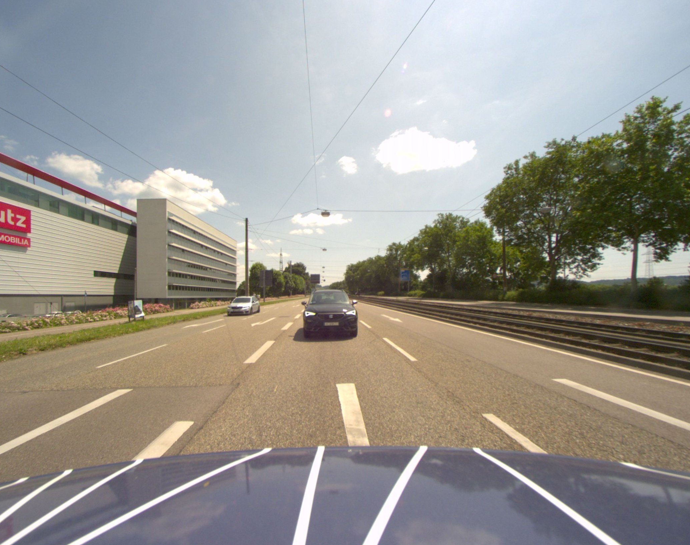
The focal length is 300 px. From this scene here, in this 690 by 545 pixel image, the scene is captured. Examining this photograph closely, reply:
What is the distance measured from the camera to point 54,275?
58139 mm

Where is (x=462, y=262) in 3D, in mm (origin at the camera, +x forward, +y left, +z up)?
(52132, -19146, 1388)

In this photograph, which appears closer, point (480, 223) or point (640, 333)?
point (640, 333)

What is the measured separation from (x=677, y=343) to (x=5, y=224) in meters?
80.0

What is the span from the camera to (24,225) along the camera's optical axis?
52168 mm

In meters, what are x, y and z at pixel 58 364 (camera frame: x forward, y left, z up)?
(7.07, 7.42, -2.38)

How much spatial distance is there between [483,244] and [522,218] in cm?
1491

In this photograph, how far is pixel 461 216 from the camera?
2417 inches

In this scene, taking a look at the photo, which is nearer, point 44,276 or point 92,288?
point 44,276

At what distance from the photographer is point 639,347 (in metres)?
8.71

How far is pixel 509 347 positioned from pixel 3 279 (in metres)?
75.5

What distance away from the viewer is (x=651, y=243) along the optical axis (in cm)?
2726

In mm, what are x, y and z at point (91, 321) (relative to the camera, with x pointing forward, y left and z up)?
(16248, 14762, -2857)

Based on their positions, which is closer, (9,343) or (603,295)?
(9,343)

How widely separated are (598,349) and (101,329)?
18.1 m

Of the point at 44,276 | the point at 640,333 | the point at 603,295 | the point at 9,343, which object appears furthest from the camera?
the point at 44,276

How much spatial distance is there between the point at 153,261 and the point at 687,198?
8639cm

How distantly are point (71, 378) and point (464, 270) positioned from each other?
65.4 m

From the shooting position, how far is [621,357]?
7.56 meters

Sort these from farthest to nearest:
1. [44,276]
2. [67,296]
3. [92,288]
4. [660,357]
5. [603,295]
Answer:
[92,288], [67,296], [44,276], [603,295], [660,357]

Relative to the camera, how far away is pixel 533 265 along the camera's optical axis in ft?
136

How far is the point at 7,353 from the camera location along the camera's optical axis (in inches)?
304

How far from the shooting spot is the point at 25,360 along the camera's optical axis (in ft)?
25.1
